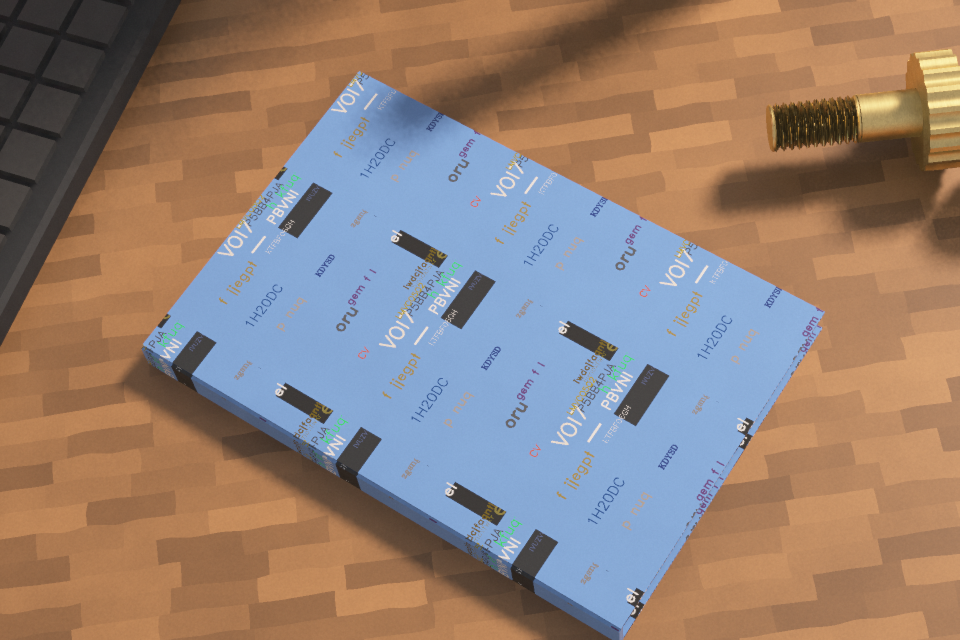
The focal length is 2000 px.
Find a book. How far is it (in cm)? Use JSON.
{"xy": [488, 350], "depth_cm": 62.6}
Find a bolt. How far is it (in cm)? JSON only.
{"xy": [884, 115], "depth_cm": 63.8}
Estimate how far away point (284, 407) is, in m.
0.623
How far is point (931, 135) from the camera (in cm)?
62.9
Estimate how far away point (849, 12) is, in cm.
68.8
